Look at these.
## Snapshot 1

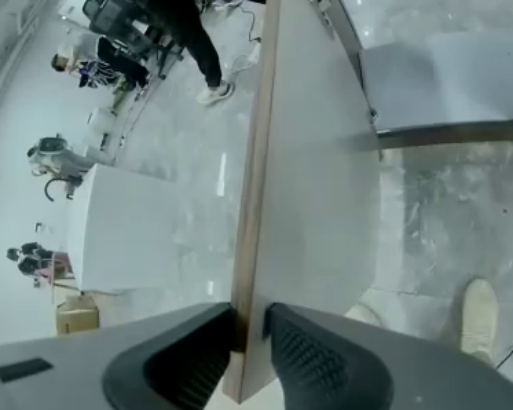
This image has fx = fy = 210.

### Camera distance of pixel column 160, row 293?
Its depth is about 141.4 centimetres.

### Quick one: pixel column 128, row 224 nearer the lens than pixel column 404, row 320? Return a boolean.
False

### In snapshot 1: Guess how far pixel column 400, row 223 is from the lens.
About 58.3 centimetres.

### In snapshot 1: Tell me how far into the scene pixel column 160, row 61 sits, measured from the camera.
Pixel column 160, row 61 sits about 205.5 centimetres away.

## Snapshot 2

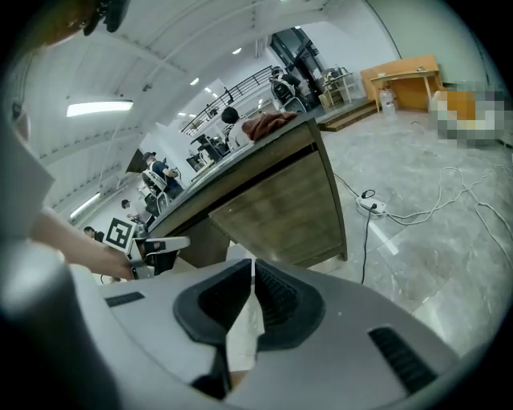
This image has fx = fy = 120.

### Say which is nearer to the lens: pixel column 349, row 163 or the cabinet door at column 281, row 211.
That would be the cabinet door at column 281, row 211.

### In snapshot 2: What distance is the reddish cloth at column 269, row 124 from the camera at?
I'd estimate 27.8 centimetres.

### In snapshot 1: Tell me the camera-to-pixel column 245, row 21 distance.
The depth is 132.0 centimetres.

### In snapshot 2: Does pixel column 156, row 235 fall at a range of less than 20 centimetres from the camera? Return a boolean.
False

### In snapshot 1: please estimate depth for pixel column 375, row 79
The depth is 47.8 centimetres.

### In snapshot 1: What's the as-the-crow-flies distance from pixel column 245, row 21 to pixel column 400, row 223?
Around 176.2 centimetres.

